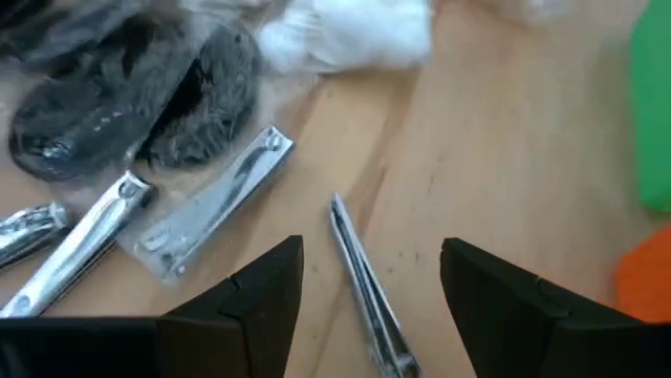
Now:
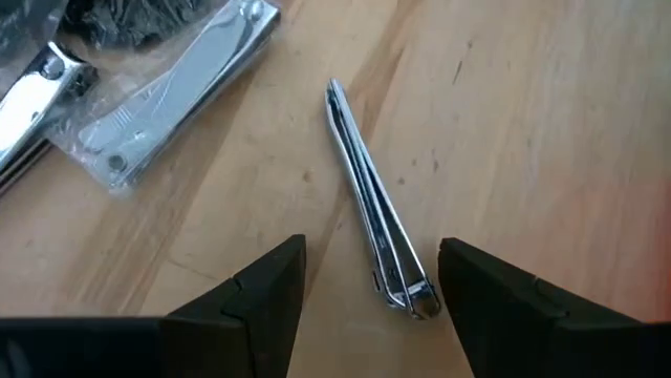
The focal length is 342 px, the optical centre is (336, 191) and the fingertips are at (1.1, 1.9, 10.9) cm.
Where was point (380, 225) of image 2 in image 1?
[373, 308]
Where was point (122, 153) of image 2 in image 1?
[172, 251]
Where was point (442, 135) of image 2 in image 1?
[422, 233]
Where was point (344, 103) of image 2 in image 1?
[343, 211]
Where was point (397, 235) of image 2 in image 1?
[388, 318]
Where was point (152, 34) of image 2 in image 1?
[199, 159]
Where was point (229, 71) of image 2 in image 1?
[255, 188]
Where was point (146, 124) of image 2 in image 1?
[191, 228]
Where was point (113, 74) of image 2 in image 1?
[168, 189]
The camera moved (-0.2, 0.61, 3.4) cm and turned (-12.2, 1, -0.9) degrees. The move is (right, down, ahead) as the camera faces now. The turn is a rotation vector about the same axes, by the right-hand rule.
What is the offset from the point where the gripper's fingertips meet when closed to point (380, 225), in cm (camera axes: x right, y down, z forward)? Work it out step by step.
In image 1: (373, 308)
Lens distortion: small, but the shift is too small to rely on once the turn is undone
Estimated depth ≈ 10.3 cm
Right of the camera = (x - centre x) · depth / focal length = (380 - 336) · 10.3 / 342 = 1.3 cm
Down from the camera = (y - centre y) · depth / focal length = (225 - 191) · 10.3 / 342 = 1.0 cm
From the fingertips = (right, down, depth) - fingertips = (1.3, 1.0, 10.3) - (1.1, 1.9, 10.9) = (0.2, -0.9, -0.6) cm
Between the fingers? yes
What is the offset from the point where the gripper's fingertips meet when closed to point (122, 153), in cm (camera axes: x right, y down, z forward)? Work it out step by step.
In image 1: (172, 251)
Lens distortion: small
Corrected for the turn = (172, 251) rotated by (12.2, -1, 0.9) degrees = (167, 175)
Disparity in x = 167 - 122 = 45 px
Pixels from centre = 167 - 336 = -169 px
Depth = (focal length · move right - pixels from centre · move ahead) / disparity = (342 · (-0.2) - (-169) · 3.4) / 45 = (-68.4 - (-574.6)) / 45 = 506.2 / 45 = 11.2 cm
Right of the camera = (x - centre x) · depth / focal length = (122 - 336) · 11.2 / 342 = -7.0 cm
Down from the camera = (y - centre y) · depth / focal length = (153 - 191) · 11.2 / 342 = -1.2 cm
From the fingertips = (right, down, depth) - fingertips = (-7.0, -1.2, 11.2) - (1.1, 1.9, 10.9) = (-8.1, -3.1, 0.3) cm
Between the fingers? no
